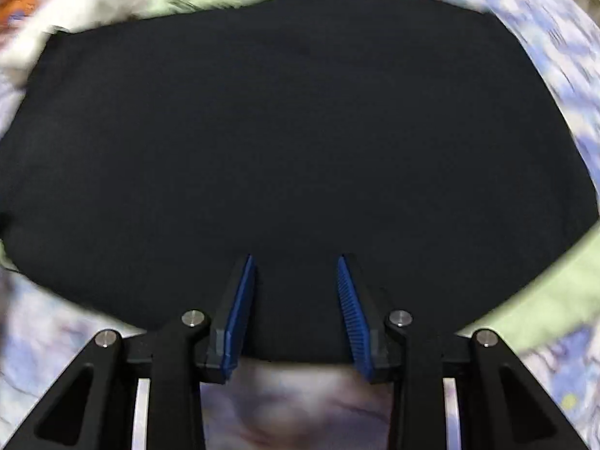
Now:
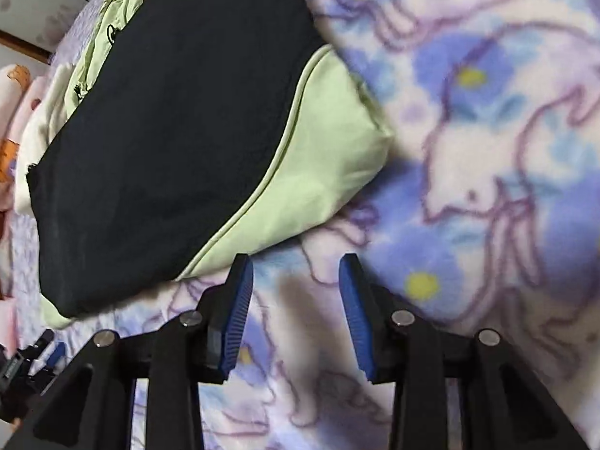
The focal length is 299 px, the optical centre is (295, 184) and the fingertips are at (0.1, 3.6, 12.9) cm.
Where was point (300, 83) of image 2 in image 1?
[567, 253]
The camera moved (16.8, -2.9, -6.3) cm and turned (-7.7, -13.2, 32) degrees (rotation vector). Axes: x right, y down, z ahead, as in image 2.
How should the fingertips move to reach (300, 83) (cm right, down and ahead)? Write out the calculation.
In image 1: (567, 253)
Lens distortion: too large to triangulate
Estimated depth ~ 13.2 cm
Right of the camera = (x - centre x) * depth / focal length = (300 - 295) * 13.2 / 299 = 0.2 cm
Down from the camera = (y - centre y) * depth / focal length = (83 - 184) * 13.2 / 299 = -4.5 cm
From the fingertips = (right, down, depth) - fingertips = (0.2, -4.5, 13.2) - (0.1, 3.6, 12.9) = (0.1, -8.1, 0.3) cm
Would closing now pinch that exact spot? no
